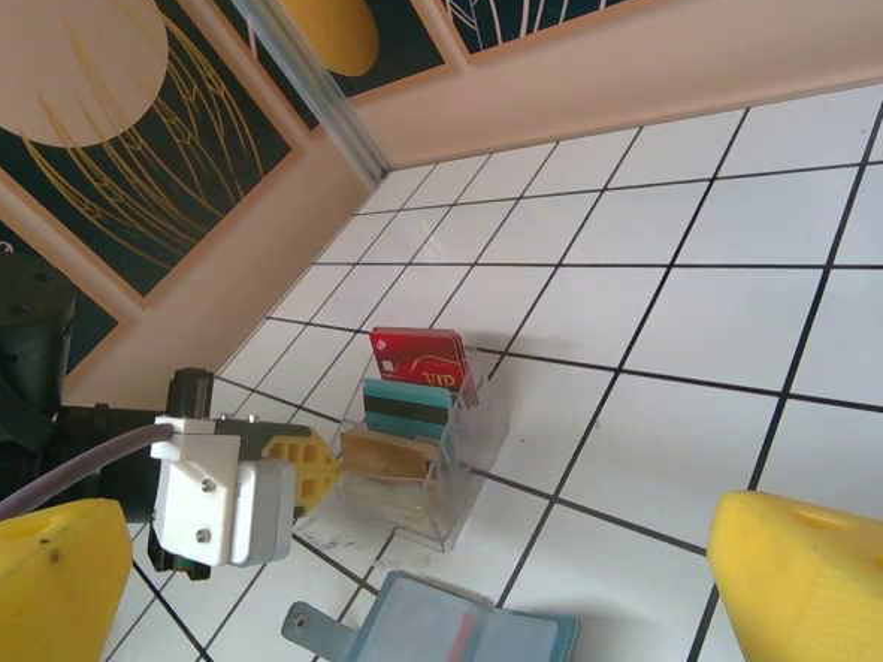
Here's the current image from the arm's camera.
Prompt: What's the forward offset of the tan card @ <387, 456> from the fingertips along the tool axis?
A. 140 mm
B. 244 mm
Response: B. 244 mm

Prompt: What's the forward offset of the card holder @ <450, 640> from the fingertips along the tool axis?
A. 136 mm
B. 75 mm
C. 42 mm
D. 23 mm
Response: A. 136 mm

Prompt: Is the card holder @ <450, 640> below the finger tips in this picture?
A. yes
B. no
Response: A. yes

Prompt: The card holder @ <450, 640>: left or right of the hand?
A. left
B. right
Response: B. right

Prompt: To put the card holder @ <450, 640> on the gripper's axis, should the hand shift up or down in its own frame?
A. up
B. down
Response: B. down

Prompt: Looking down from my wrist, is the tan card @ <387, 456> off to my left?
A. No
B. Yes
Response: B. Yes

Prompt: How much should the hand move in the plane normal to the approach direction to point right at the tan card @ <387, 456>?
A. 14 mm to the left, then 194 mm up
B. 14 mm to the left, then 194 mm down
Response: B. 14 mm to the left, then 194 mm down

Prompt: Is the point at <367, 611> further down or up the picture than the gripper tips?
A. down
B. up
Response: A. down

